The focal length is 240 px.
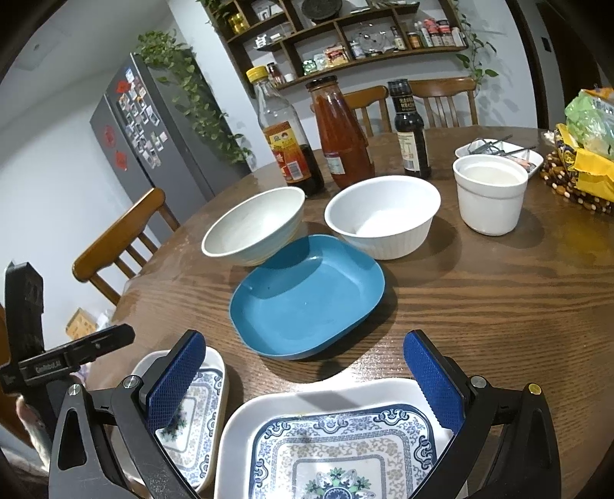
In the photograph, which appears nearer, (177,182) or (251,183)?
(251,183)

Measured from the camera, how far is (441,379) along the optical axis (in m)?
0.07

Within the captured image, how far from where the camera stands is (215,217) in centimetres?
52.7

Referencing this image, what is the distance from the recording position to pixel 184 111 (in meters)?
1.04

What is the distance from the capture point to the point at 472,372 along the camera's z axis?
115mm

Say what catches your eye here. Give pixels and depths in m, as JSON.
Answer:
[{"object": "dark soy bottle", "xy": [411, 131], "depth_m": 0.271}, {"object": "larger patterned plate", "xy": [338, 441], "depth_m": 0.116}, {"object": "white ramekin", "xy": [489, 198], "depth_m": 0.159}, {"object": "red sauce bottle", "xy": [342, 138], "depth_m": 0.305}, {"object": "vinegar bottle", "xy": [286, 138], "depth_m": 0.331}, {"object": "blue plate", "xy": [307, 299], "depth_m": 0.221}]

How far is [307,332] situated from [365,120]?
1229 mm

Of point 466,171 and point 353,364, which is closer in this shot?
point 353,364

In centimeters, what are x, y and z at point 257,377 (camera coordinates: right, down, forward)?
(-4.0, 9.7, 17.7)

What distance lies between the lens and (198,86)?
1054 millimetres

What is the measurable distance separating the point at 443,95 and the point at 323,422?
129.8cm

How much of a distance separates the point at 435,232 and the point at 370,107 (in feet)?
3.96

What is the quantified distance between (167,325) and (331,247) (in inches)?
9.49

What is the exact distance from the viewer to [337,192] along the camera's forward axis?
38.2cm

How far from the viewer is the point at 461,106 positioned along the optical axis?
0.89 m

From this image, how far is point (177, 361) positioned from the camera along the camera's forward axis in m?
0.08

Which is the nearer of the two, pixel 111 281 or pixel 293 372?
pixel 293 372

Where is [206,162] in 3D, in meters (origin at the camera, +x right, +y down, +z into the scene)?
(-0.586, -0.589, 1.234)
